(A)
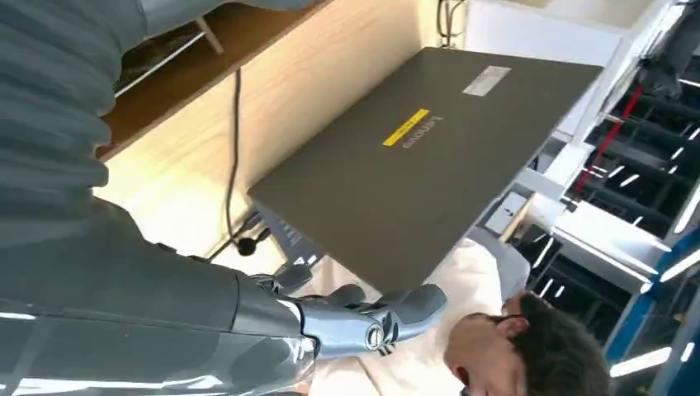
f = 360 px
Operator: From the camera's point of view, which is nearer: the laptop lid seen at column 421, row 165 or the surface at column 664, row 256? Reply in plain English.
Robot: The nearer to the camera, of the laptop lid seen at column 421, row 165 and the surface at column 664, row 256, is the laptop lid seen at column 421, row 165.
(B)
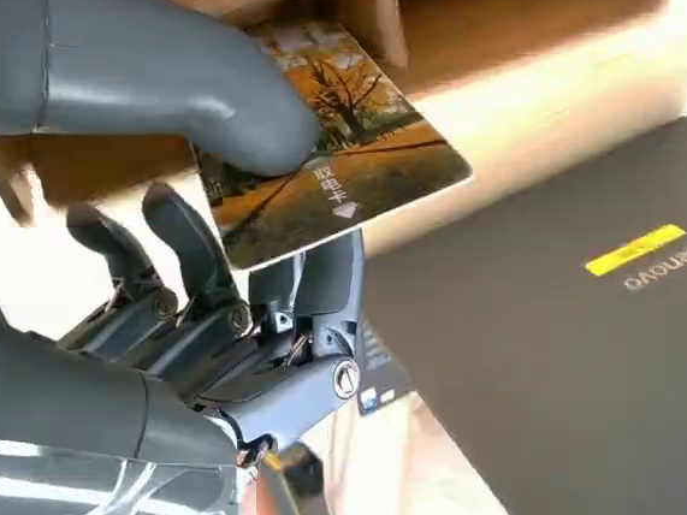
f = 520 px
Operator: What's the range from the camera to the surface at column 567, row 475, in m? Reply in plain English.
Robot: The surface at column 567, row 475 lies at roughly 0.251 metres from the camera.
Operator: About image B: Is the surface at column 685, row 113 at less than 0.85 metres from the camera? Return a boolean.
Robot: true
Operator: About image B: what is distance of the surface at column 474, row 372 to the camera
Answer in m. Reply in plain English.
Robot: The scene depth at the surface at column 474, row 372 is 0.311 metres.
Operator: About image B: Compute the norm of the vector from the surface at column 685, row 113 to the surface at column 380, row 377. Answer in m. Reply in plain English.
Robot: A string stretched from the surface at column 685, row 113 to the surface at column 380, row 377 would measure 0.379 metres.
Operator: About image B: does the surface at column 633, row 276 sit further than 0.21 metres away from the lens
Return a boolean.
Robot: true
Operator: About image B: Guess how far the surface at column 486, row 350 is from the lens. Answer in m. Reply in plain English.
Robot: The picture puts the surface at column 486, row 350 at a depth of 0.321 metres.
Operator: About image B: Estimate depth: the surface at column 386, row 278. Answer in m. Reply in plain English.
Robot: Measured from the camera, the surface at column 386, row 278 is 0.399 metres away.
